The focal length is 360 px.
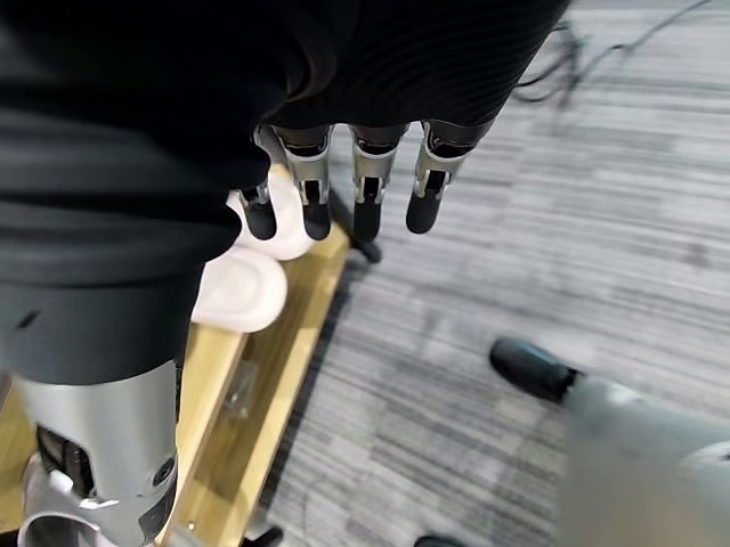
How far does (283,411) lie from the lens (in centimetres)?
69.0

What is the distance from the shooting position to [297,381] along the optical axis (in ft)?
2.275

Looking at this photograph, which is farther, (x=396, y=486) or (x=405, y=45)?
(x=396, y=486)

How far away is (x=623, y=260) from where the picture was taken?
61.2cm

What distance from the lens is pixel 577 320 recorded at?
616 millimetres

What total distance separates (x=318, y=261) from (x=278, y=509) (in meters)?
0.522

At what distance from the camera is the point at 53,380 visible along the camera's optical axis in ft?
0.205

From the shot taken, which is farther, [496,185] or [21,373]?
[496,185]

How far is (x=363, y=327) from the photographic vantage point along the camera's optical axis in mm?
760

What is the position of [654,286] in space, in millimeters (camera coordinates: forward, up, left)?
(590, 7, -500)

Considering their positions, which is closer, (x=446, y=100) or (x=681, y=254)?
(x=446, y=100)

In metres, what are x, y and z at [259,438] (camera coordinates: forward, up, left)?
(0.695, -0.284, 0.170)

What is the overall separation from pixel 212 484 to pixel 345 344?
0.376m

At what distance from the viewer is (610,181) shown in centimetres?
64.6

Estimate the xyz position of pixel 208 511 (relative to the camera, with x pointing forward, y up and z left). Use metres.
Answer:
(0.701, -0.427, 0.271)

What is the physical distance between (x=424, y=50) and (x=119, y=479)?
0.105m

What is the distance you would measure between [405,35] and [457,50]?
0.011 meters

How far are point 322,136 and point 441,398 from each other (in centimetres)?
62.7

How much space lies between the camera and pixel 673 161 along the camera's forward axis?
2.031ft

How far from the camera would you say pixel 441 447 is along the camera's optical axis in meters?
0.655

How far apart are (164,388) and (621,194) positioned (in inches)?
30.95
